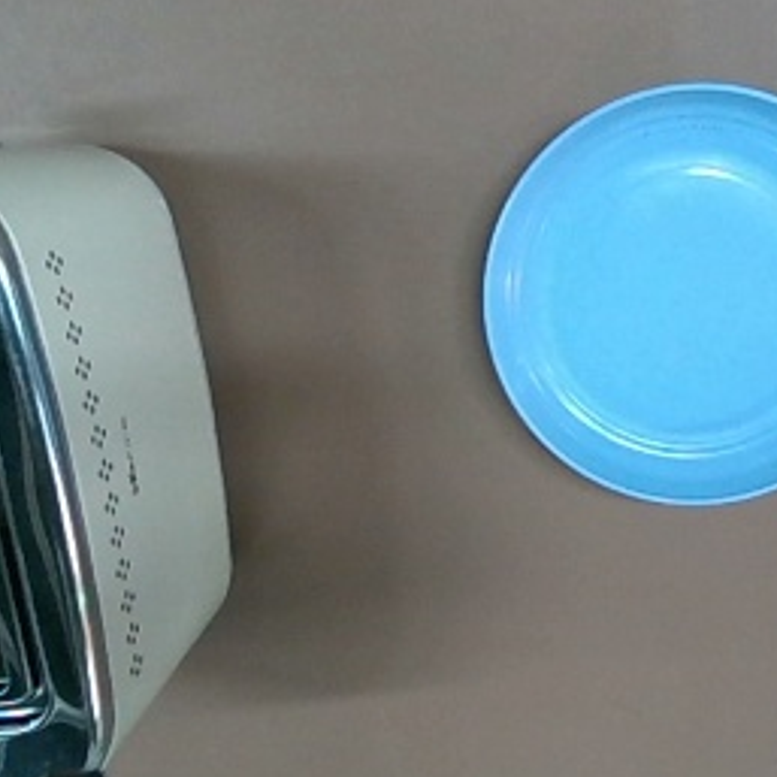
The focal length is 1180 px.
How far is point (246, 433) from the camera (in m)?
0.587
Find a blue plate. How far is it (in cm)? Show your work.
Location: (699, 264)
Endpoints: (698, 86), (698, 503)
Size in pixels = 503 - 86 = 417 px
Actual size ≈ 19.8 cm
Depth = focal length × actual size / size in pixels = 1180 × 19.8 / 417 = 56.0 cm
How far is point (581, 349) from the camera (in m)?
0.564
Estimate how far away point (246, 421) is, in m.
0.586
